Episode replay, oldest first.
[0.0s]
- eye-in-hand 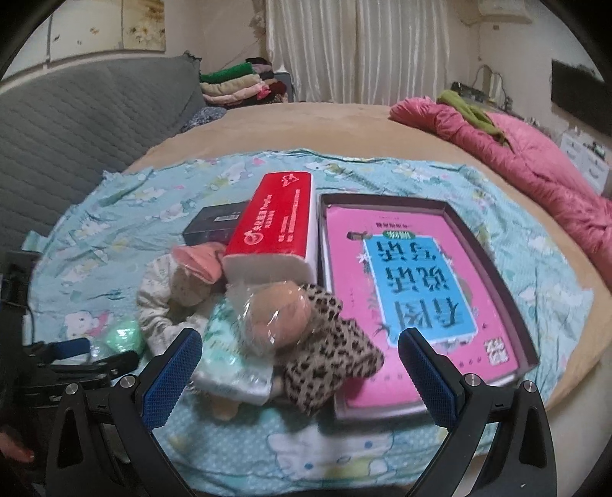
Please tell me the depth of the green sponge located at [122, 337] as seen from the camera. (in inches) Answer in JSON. {"answer_in": 7.0}
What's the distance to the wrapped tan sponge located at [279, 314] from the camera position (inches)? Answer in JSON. {"answer_in": 5.5}
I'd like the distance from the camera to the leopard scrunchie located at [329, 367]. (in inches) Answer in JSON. {"answer_in": 5.5}
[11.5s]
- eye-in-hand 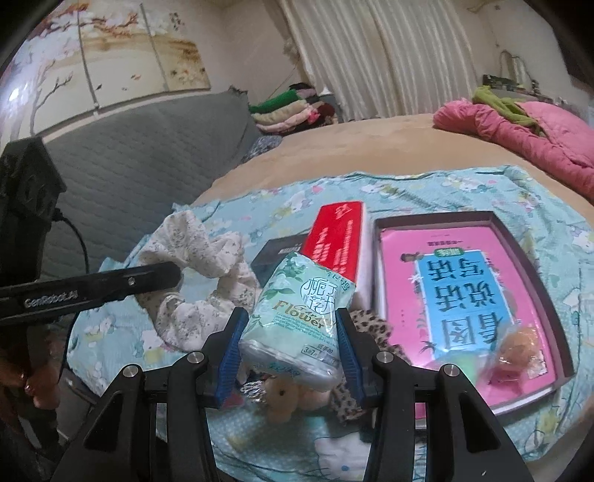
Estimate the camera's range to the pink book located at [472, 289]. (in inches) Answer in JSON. {"answer_in": 8.7}
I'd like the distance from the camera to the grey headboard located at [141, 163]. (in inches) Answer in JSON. {"answer_in": 28.6}
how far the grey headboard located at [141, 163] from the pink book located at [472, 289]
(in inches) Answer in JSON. {"answer_in": 41.8}
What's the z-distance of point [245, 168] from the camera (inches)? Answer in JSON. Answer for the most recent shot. {"answer_in": 42.0}
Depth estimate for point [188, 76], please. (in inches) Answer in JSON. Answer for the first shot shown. {"answer_in": 44.7}
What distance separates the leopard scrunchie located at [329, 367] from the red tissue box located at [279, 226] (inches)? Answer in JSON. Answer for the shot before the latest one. {"answer_in": 5.0}
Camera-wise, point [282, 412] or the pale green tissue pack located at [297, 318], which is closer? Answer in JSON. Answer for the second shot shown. {"answer": "pale green tissue pack located at [297, 318]"}
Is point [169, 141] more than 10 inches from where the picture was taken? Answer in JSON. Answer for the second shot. {"answer": true}
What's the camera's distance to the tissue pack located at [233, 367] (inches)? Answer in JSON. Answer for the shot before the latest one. {"answer_in": 5.3}
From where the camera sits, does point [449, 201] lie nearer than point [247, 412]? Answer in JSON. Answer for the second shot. {"answer": false}
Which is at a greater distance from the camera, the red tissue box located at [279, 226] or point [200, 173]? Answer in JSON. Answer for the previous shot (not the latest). {"answer": "point [200, 173]"}
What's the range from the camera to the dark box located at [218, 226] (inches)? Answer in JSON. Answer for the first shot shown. {"answer_in": 10.1}
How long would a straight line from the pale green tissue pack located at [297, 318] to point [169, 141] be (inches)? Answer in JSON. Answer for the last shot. {"answer_in": 44.4}
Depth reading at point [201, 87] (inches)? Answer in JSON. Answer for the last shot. {"answer_in": 54.5}
